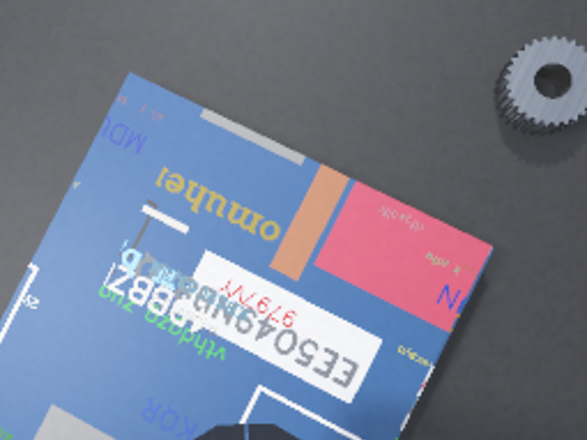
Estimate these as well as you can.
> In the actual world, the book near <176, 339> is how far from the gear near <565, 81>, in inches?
Around 5.6 inches, point to point.
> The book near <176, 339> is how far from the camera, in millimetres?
178 millimetres.
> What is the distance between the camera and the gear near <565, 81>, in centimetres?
Somewhere near 19.5 centimetres.
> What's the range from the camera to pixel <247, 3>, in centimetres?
It's 20.7 centimetres away.
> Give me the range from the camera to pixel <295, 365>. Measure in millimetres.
Looks like 177 millimetres.
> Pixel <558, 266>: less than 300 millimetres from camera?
Yes.
